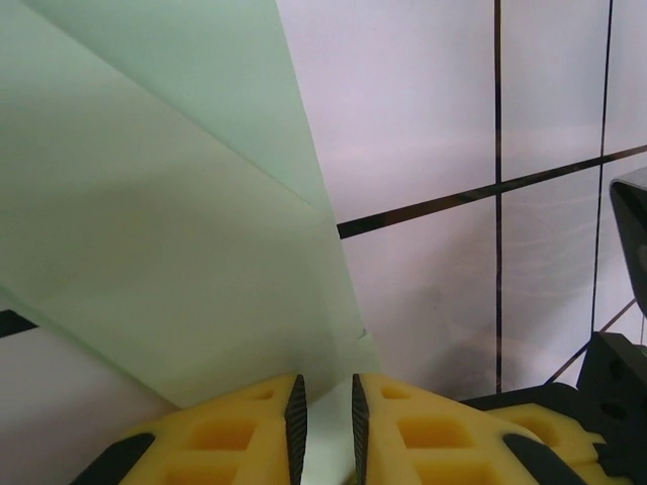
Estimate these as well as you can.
**Question:** I'd like to know how much farther point (356,159) is than point (106,426) from where the camera is. Give it in cm. Answer in JSON.
**Answer:** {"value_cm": 2.8}

**Question:** Which of the two, point (553,390) or point (257,77), is further from the camera? Answer in JSON.
**Answer:** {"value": "point (553,390)"}

**Question:** In this image, which is closer: point (352,272) or point (29,231)? Answer in JSON.
**Answer:** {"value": "point (29,231)"}

**Question:** Depth of point (348,327) from the viewer, in cm? Answer in JSON.
**Answer:** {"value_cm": 10.4}

